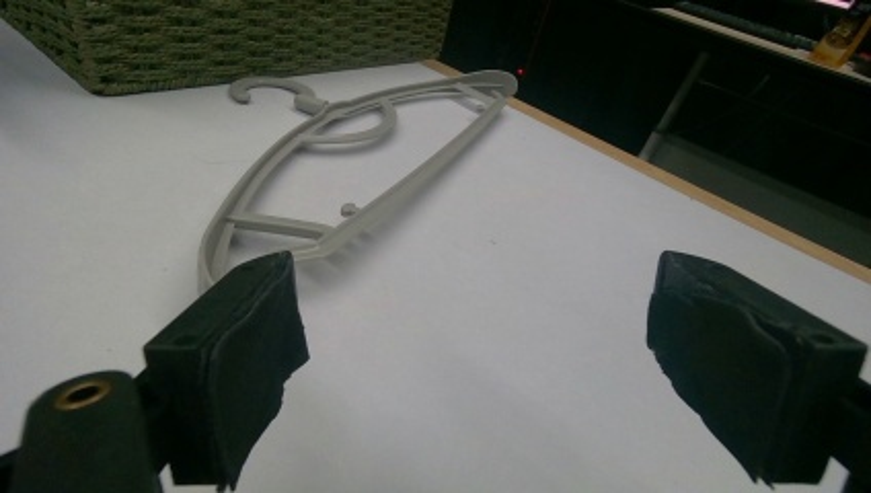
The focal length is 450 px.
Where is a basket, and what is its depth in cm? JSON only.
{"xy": [132, 46], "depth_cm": 29.0}
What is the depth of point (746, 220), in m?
0.435
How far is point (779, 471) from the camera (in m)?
0.066
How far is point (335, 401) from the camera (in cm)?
16.4
